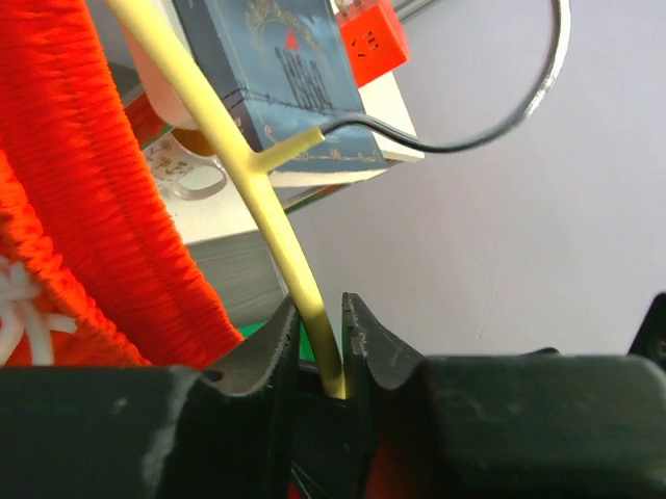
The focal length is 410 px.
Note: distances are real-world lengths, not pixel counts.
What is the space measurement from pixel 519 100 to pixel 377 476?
0.717 m

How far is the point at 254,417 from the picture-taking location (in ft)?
0.169

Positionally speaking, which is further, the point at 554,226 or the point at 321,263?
the point at 321,263

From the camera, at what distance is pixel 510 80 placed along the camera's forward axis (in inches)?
26.05

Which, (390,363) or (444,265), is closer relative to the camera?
(390,363)

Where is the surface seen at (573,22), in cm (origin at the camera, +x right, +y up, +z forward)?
(37.3, 35.7, 62.7)

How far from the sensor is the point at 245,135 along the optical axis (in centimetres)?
18.5

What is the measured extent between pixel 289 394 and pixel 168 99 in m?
0.141

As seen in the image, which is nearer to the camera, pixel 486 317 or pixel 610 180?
pixel 610 180

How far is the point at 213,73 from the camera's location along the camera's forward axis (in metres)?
0.185

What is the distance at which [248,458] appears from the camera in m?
0.059

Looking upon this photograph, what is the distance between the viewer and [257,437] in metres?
0.055

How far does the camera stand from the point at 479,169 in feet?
2.272

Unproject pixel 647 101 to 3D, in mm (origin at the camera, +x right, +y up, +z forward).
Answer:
(465, 223, 598)

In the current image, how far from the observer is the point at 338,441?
0.445 ft

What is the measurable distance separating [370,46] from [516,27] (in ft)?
1.376

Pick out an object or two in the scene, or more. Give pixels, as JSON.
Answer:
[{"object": "hanger", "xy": [273, 224]}]
